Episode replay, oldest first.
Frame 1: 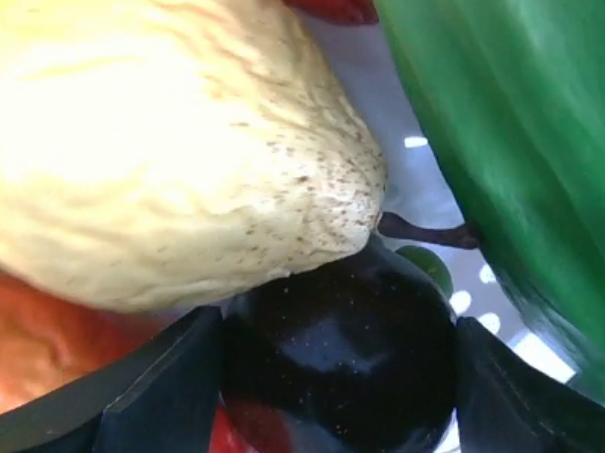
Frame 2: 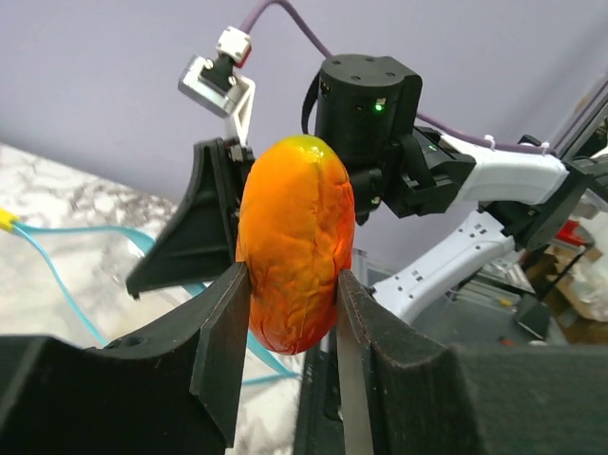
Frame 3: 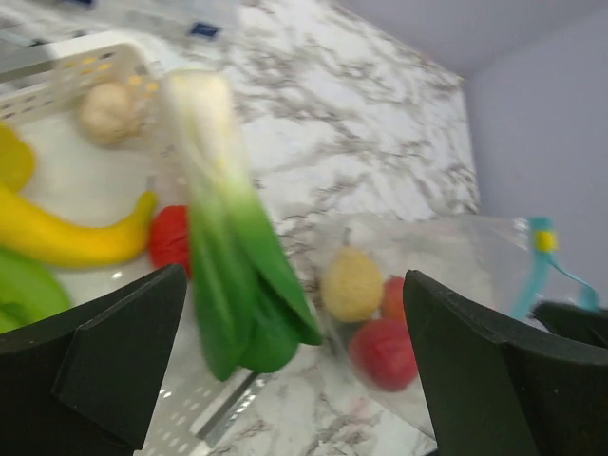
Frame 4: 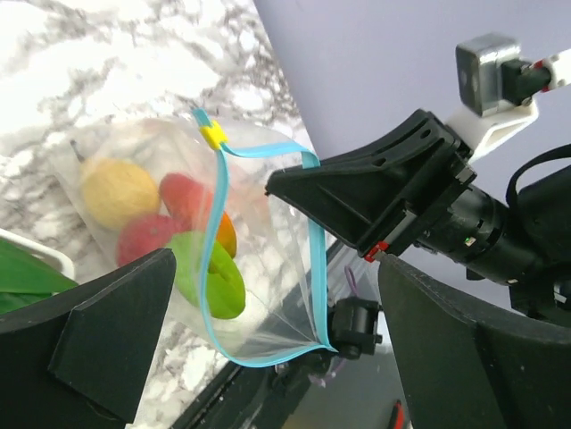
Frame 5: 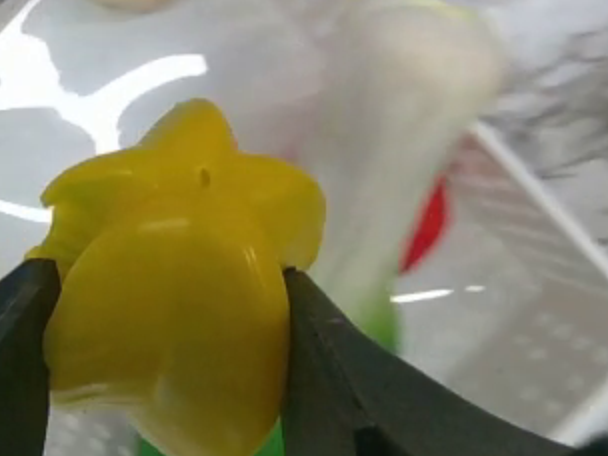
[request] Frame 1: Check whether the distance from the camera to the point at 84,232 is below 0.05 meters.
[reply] no
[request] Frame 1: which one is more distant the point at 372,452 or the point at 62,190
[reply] point at 372,452
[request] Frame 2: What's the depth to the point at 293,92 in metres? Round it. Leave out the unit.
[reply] 0.67
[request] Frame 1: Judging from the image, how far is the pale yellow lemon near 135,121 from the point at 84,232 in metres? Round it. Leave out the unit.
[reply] 0.02
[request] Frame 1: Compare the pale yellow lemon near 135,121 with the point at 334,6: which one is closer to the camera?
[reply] pale yellow lemon near 135,121
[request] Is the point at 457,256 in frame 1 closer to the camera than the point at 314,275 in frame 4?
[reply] yes
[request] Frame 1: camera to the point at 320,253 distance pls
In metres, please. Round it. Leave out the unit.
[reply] 0.11
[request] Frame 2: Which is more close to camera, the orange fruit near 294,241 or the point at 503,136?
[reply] orange fruit near 294,241
